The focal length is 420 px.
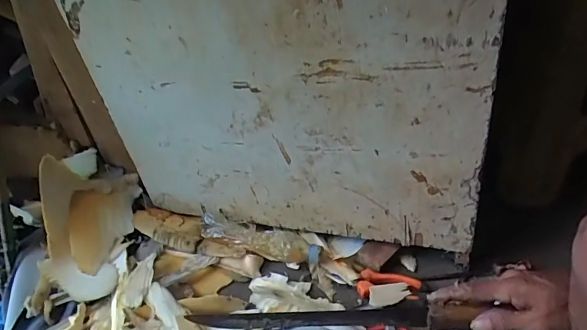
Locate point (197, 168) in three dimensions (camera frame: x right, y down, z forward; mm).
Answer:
(-169, 6, 741)

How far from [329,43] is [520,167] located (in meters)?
0.447

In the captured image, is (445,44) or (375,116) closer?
(445,44)

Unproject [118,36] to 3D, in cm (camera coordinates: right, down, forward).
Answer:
(-25.3, -18.6, 61.0)

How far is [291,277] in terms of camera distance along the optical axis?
732 millimetres

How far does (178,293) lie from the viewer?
0.704 metres

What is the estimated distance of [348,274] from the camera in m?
0.701

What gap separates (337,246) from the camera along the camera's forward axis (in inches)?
29.64

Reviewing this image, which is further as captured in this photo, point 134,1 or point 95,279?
point 95,279

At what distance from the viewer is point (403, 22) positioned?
479 mm

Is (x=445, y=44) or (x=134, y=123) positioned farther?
(x=134, y=123)

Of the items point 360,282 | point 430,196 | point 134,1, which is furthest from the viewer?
point 360,282

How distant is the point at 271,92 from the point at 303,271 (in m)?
0.326

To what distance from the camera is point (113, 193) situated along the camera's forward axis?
33.25 inches

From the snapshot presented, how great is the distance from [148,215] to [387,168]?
1.610ft

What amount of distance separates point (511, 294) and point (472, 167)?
0.178 metres

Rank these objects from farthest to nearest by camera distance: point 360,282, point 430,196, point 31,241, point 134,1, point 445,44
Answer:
point 31,241
point 360,282
point 430,196
point 134,1
point 445,44

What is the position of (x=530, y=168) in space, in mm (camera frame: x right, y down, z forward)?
(421, 7, 749)

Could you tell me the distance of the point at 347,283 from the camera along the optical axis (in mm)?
695

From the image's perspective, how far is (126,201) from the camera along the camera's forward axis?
85.2 centimetres

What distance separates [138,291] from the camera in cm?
68.3

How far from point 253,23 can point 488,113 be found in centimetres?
30.7

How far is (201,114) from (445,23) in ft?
1.245
